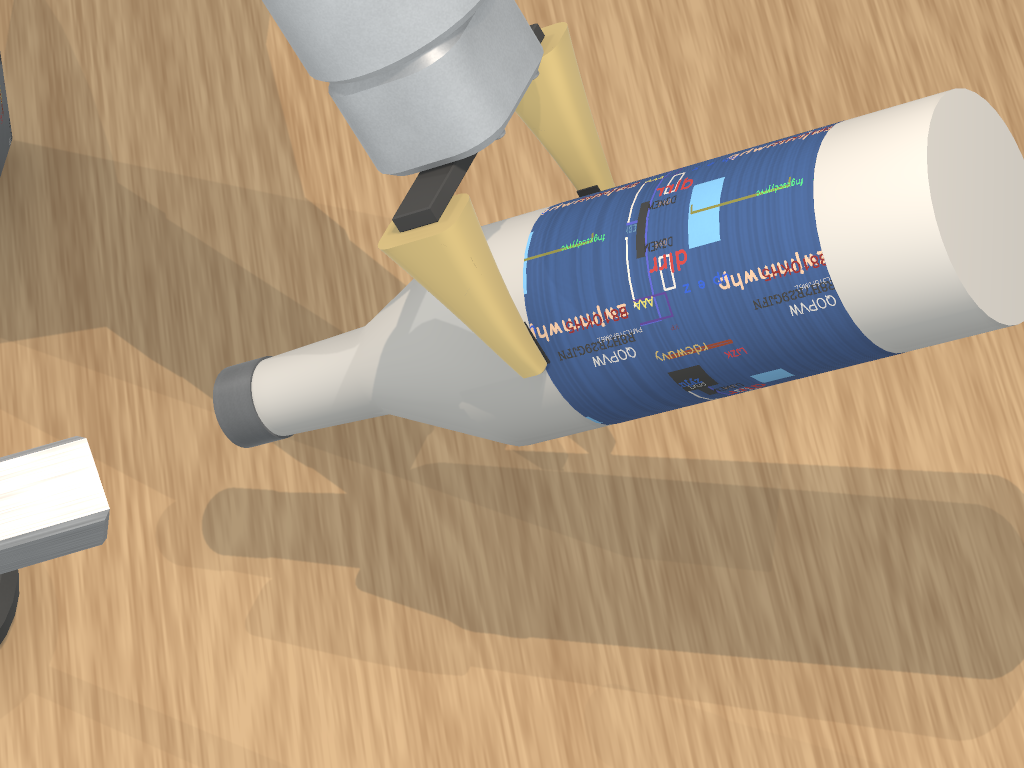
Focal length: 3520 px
Prompt: In terms of depth, which comes first from the camera: the spot at (472,345) or the spot at (658,441)?
Response: spot at (472,345)

Prompt: Which sits further from the lens, the spot at (527,454) or the spot at (513,383)?
Response: spot at (527,454)

Prompt: camera to the bottle at (692,287) distance pls
(in meters) Leave out the unit.
Response: 1.11

Prompt: The spot at (658,441) is how far from the spot at (472,345), in meters? Leave out the unit.
Response: 0.23

Prompt: Which is farther from the spot the photo was taken from, the spot at (784,390) or the spot at (868,195)?
Response: spot at (784,390)

Prompt: What's the z-distance of the spot at (266,439) from the camera, in meters? Leave out the unit.
Response: 1.25

